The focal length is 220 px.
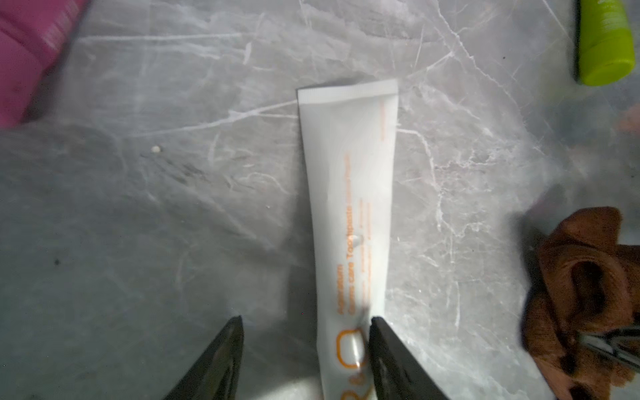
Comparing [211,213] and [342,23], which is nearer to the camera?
[211,213]

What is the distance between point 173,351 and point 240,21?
0.144 m

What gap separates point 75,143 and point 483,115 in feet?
0.770

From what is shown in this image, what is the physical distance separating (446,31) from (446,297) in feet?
0.557

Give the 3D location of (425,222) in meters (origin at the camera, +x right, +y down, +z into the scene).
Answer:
(0.071, 0.013, 0.139)

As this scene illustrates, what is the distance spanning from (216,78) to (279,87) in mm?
30

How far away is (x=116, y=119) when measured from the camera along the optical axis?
0.300 feet

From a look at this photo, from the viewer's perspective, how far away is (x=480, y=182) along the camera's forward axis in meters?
0.158

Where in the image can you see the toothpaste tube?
(349, 207)

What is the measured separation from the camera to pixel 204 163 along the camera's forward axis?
10.1cm

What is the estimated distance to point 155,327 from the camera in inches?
3.58

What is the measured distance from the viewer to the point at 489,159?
0.162 metres

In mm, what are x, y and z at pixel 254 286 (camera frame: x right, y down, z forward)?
(-27, 37, 104)

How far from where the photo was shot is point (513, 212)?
168mm

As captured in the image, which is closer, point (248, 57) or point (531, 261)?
point (248, 57)

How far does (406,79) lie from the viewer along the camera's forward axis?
142 mm

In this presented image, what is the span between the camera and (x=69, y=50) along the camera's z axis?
0.288ft

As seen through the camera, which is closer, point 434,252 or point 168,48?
point 168,48
